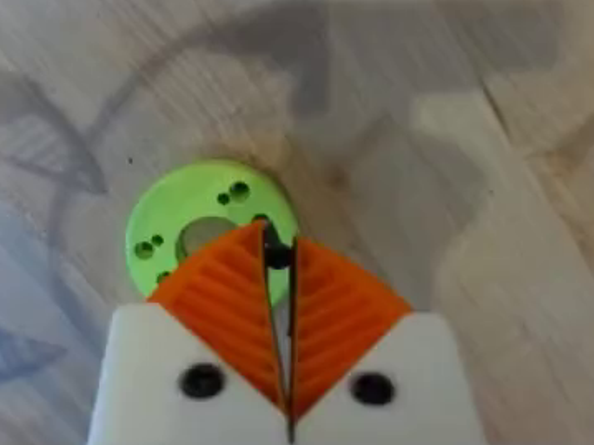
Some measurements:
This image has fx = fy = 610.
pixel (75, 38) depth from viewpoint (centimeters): 29
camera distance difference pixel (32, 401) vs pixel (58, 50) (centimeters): 6
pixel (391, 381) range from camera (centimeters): 14
